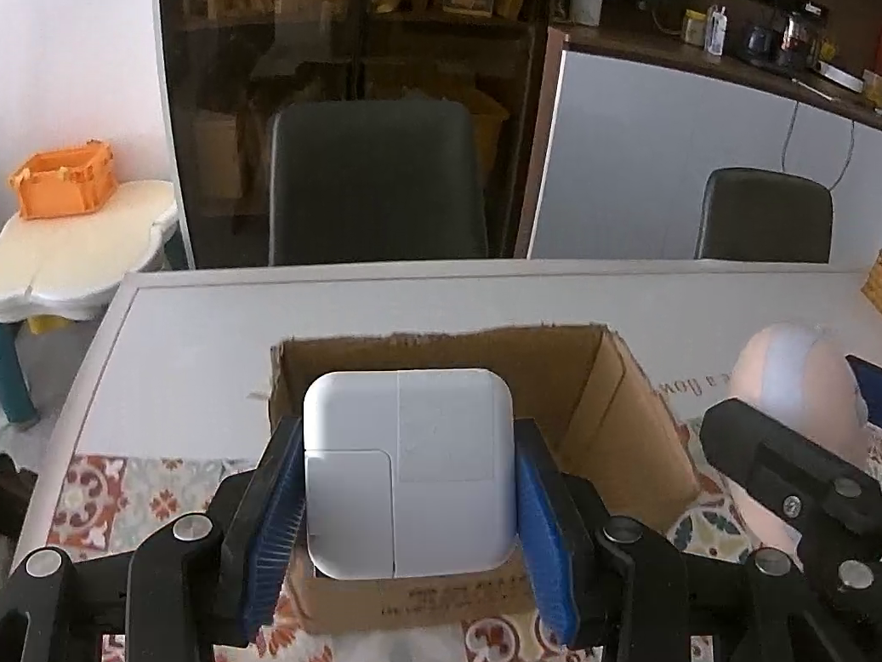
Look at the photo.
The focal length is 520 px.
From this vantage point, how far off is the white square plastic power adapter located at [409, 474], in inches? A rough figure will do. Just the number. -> 4
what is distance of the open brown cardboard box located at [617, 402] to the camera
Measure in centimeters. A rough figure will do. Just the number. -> 34
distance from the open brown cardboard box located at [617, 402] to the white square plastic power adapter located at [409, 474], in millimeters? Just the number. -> 288
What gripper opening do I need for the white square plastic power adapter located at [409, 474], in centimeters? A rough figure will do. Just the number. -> 4
